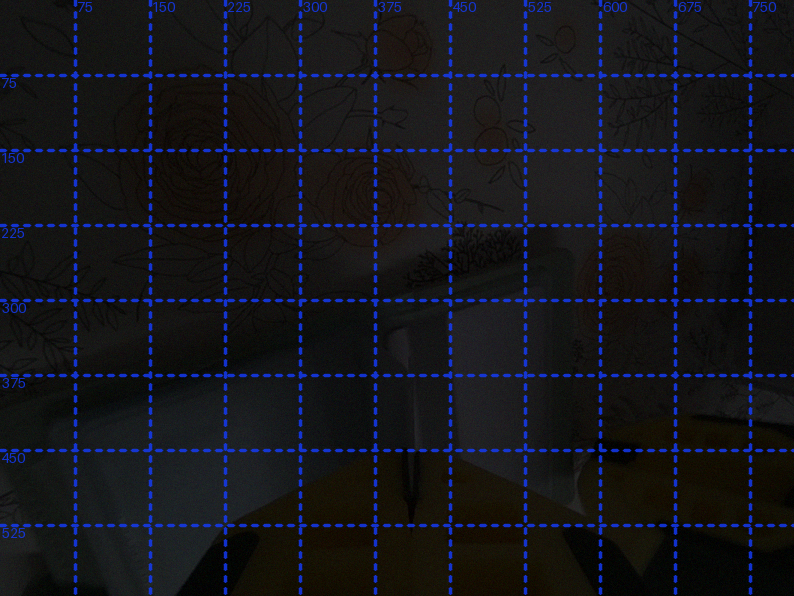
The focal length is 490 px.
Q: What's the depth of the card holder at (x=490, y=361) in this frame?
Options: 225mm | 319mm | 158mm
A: 158mm
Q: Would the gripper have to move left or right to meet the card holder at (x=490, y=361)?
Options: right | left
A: right
